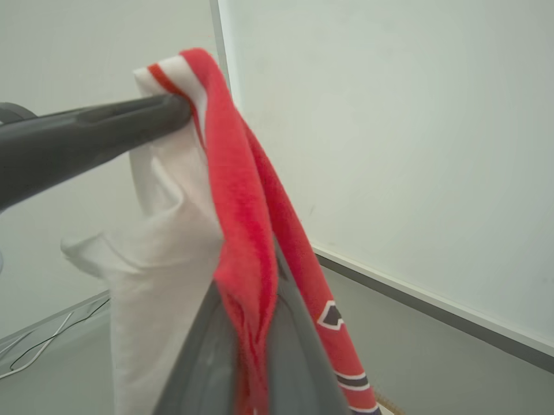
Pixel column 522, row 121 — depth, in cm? 48 centimeters
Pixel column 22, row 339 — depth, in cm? 69 centimeters
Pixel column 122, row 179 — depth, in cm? 80 centimeters
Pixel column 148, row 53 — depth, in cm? 79 centimeters
